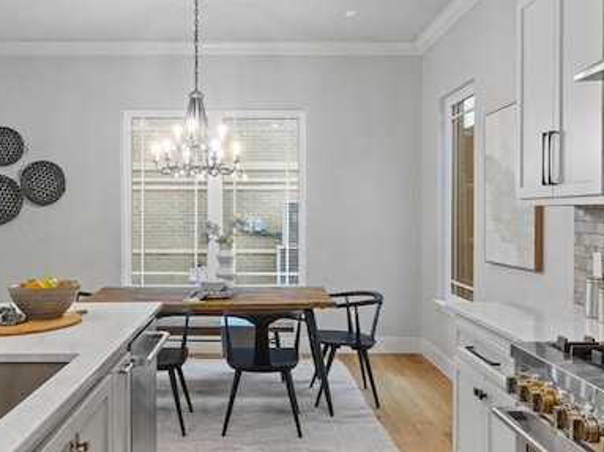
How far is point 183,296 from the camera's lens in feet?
12.4

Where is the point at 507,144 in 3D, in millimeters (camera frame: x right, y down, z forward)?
(1240, -500, 3746)

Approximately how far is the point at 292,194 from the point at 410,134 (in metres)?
1.22

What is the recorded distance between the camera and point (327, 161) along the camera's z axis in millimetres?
5558

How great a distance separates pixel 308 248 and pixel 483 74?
2.23 m

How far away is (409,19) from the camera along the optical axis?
4.85m

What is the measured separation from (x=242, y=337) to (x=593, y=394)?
109 inches

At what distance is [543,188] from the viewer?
253 cm

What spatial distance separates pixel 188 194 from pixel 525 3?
140 inches

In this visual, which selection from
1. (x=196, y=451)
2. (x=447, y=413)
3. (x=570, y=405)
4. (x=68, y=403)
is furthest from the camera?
(x=447, y=413)

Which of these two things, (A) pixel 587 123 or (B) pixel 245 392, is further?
(B) pixel 245 392

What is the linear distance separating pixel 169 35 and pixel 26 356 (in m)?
4.01

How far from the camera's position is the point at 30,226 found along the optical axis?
5309mm

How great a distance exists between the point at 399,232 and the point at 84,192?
2.93 metres

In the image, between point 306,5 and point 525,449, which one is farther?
point 306,5

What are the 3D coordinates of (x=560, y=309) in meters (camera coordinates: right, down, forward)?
(1.14, 0.37, 2.74)

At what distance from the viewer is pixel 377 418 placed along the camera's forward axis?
12.6 feet

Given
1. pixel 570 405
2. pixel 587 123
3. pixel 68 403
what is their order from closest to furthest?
pixel 68 403 → pixel 570 405 → pixel 587 123

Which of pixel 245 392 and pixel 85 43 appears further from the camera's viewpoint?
pixel 85 43

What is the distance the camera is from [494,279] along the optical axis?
4016 mm

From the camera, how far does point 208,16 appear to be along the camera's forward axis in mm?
4618

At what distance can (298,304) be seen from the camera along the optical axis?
356cm

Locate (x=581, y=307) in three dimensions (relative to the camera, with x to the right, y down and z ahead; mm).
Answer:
(1237, 365, 2773)
